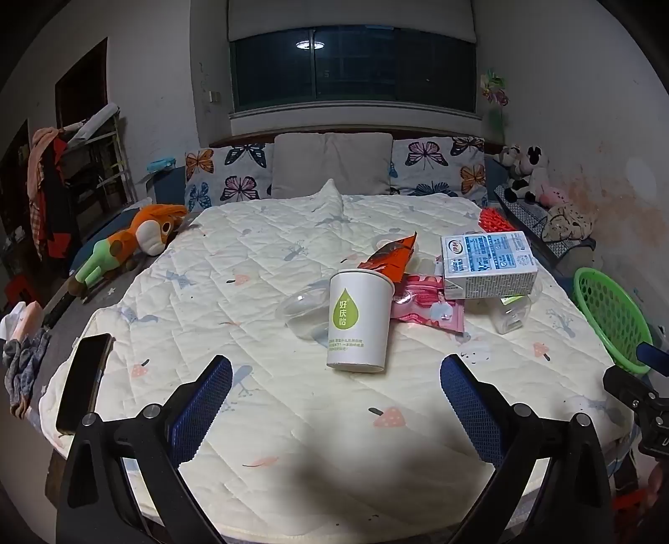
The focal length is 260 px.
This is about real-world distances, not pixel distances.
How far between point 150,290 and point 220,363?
0.371 meters

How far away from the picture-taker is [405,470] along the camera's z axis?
16.0 cm

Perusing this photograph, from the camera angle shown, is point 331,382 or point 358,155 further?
point 358,155

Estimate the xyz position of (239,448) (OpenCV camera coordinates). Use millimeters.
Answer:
(-81, 141, 179)

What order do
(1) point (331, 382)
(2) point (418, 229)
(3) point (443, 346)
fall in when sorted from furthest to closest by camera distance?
1. (2) point (418, 229)
2. (3) point (443, 346)
3. (1) point (331, 382)

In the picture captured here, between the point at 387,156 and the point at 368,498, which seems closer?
the point at 368,498

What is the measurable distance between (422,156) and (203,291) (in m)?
1.150

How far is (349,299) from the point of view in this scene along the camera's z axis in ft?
0.720

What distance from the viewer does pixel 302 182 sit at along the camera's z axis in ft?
3.764

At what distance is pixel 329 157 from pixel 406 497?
4.046 feet

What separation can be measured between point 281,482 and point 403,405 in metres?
0.126

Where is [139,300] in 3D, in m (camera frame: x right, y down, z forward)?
(-0.318, 0.026, 0.336)

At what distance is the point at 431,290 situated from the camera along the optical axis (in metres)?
0.273

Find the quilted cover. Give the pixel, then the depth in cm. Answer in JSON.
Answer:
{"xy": [293, 419], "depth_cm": 20.4}

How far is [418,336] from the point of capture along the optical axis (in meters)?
0.273

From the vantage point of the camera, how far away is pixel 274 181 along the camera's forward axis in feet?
3.882

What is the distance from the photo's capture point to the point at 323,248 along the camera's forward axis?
42.1 centimetres

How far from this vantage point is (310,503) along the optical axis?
0.468ft
